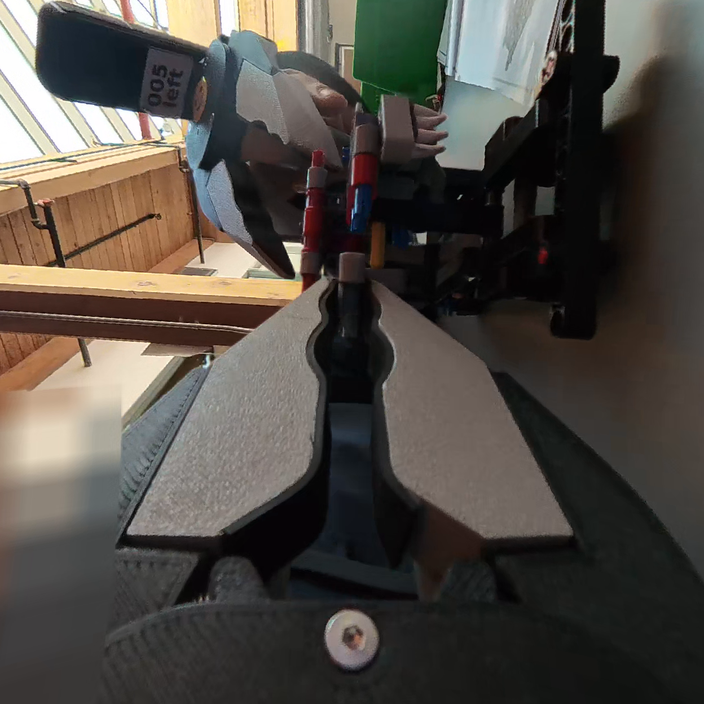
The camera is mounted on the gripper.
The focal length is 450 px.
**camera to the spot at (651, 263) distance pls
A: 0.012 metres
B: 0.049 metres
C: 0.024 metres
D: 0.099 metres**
D

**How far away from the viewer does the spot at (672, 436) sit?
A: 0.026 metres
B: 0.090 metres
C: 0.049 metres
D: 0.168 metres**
B

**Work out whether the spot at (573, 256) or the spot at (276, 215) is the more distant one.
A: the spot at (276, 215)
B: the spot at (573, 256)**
A

